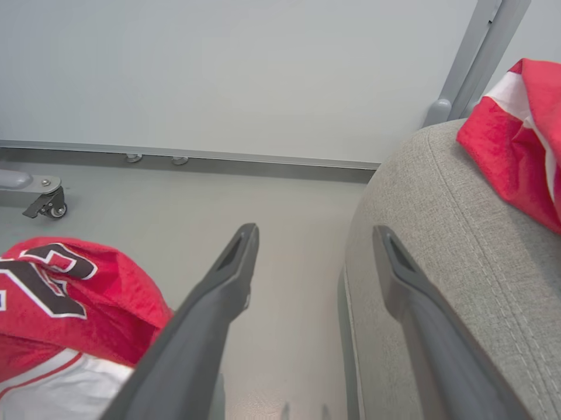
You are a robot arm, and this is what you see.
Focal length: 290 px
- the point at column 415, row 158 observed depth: 10.3 inches
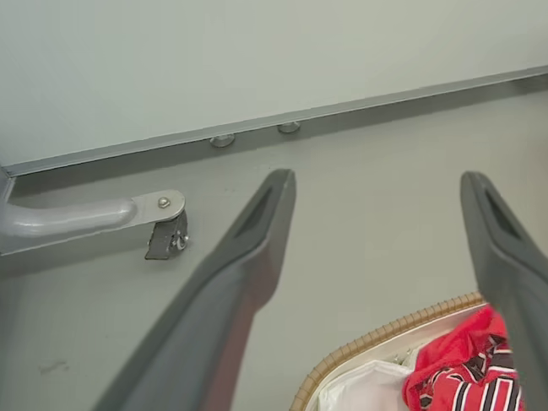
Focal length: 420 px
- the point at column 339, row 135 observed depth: 27.4 inches
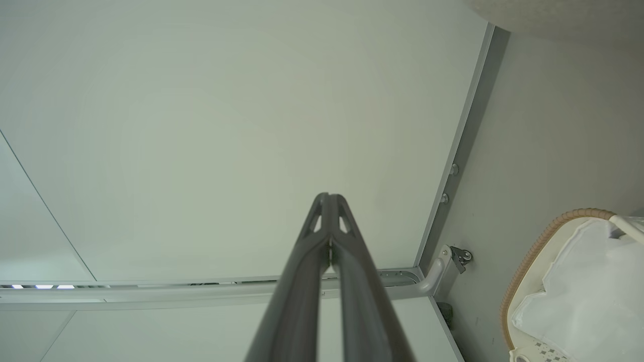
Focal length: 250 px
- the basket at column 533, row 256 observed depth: 14.5 inches
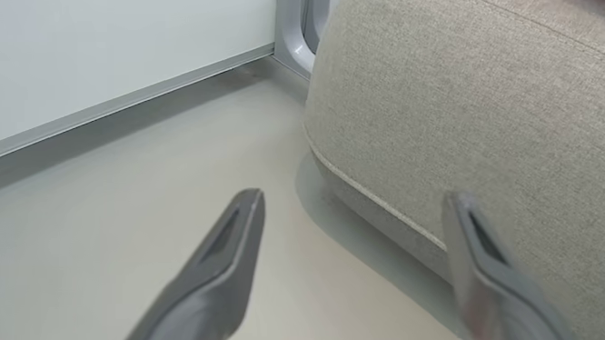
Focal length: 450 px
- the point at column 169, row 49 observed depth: 23.2 inches
